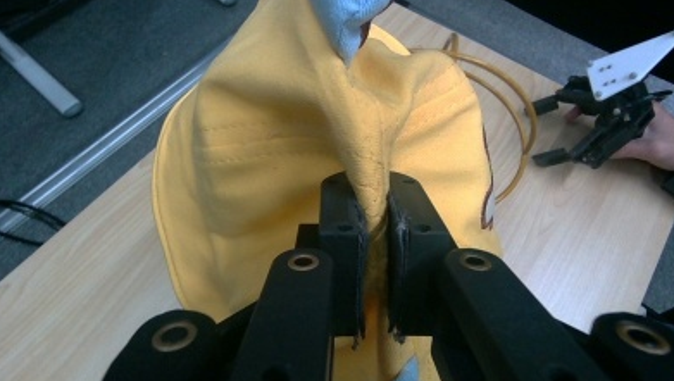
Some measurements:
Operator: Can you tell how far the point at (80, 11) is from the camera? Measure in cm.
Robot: 151.8
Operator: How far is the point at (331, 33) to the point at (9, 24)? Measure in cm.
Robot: 198.8
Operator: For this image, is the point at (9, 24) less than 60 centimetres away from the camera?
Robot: nope
